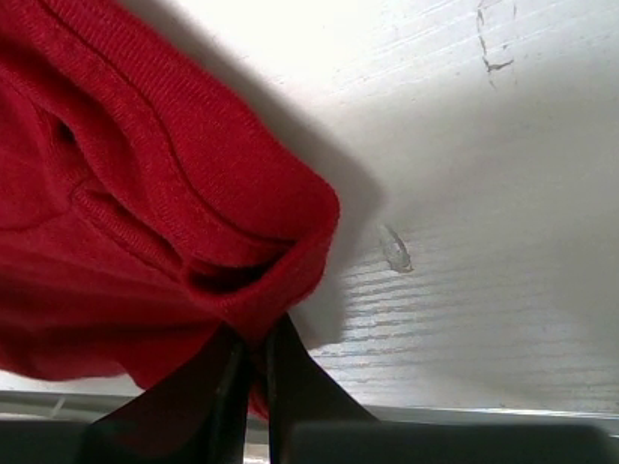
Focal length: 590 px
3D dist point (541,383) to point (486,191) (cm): 6
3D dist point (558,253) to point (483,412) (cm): 6
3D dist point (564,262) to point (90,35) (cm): 9
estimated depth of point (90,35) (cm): 10
